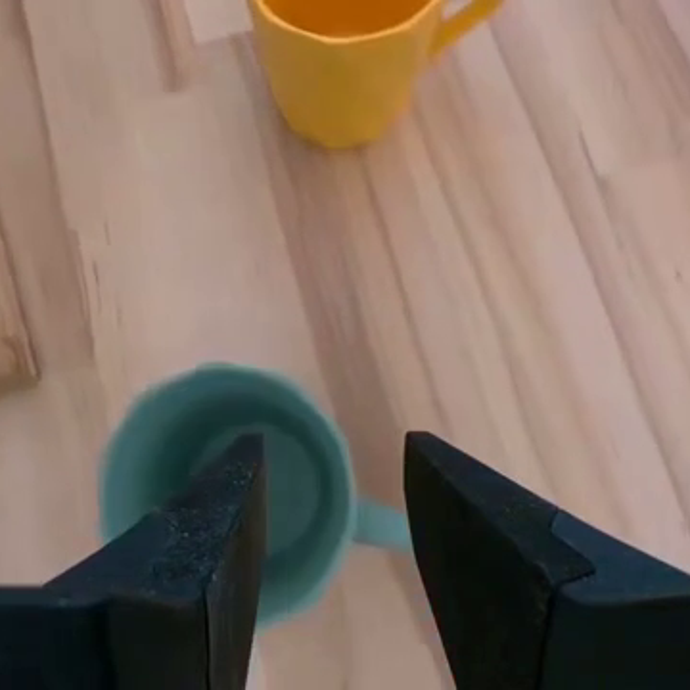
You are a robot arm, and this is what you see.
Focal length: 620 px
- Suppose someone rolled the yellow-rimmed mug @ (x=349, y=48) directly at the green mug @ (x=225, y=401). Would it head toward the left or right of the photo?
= left
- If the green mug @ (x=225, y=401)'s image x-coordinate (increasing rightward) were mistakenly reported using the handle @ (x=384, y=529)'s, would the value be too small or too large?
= too large
